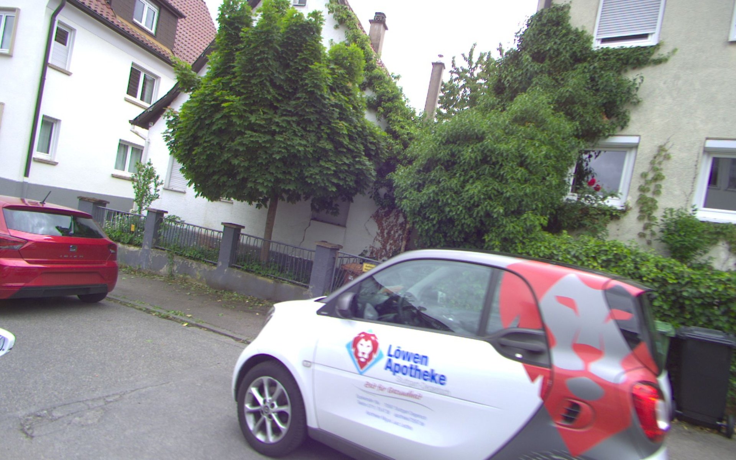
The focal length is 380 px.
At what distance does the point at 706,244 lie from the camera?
5006 mm

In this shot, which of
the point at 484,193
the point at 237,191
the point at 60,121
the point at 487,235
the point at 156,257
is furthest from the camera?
the point at 60,121

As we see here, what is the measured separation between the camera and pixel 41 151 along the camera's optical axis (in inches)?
481

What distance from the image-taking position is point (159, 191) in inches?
385

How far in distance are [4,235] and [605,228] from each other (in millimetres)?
7746

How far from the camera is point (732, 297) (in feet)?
12.7

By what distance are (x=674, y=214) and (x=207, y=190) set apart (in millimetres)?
7650

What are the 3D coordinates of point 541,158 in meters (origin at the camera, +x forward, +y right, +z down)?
(4.89, 2.22, -1.02)

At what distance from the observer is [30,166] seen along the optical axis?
38.3 ft

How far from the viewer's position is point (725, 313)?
13.0ft

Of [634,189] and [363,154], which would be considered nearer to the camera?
[634,189]

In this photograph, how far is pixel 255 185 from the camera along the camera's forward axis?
6.51m

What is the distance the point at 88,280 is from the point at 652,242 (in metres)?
8.06

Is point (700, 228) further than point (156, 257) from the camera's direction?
No

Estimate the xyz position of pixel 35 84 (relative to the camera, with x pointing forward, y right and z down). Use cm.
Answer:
(1142, -1008, -451)

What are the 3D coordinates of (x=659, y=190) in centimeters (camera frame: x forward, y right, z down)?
(553, 423, -70)

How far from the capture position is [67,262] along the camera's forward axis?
16.6 feet

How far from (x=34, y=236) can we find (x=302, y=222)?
537 cm

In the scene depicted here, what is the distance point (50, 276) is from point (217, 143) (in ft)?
9.89

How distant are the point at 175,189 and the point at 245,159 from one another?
5.60 metres

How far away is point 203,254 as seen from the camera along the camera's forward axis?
333 inches

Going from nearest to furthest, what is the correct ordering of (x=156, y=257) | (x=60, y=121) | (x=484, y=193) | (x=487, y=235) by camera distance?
(x=484, y=193) → (x=487, y=235) → (x=156, y=257) → (x=60, y=121)
